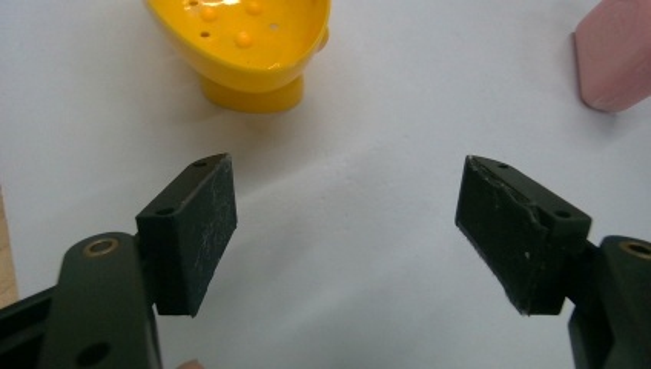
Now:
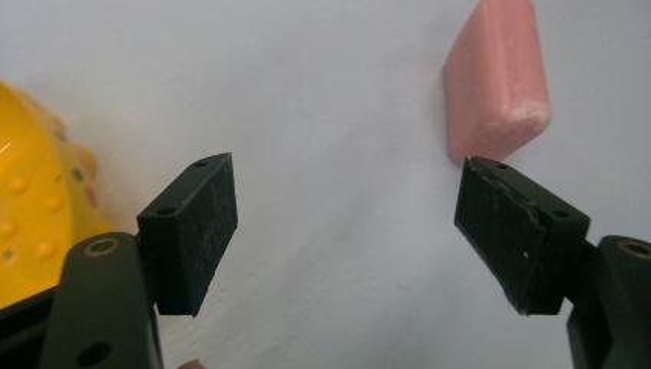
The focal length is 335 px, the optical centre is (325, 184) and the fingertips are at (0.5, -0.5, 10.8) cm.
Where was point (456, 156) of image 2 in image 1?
[590, 98]
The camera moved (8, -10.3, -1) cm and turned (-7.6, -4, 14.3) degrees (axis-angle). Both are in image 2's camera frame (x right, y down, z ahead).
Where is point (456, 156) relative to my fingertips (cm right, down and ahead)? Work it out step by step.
Same point in image 1: (590, 98)
Lens distortion: small
With the camera's turn undone = (590, 98) rotated by (7.6, 4, -14.3) degrees = (608, -33)
Parallax in y = -33 − 156 = -189 px
Pixels from centre = -33 − 184 = -217 px
Depth = (focal length × move down − pixels from centre × move ahead) / parallax = (335 × (-10.3) − (-217) × (-1)) / (-189) = (-3450.5 − 217) / (-189) = -3667.5 / (-189) = 19.4 cm
Right of the camera = (x − centre x) × depth / focal length = (456 − 325) × 19.4 / 335 = 7.6 cm
Down from the camera = (y − centre y) × depth / focal length = (156 − 184) × 19.4 / 335 = -1.6 cm
From the fingertips = (right, down, depth) − fingertips = (7.6, -1.6, 19.4) − (0.5, -0.5, 10.8) = (7.1, -1.1, 8.6) cm
If I closed now, would that point be between the fingertips? no
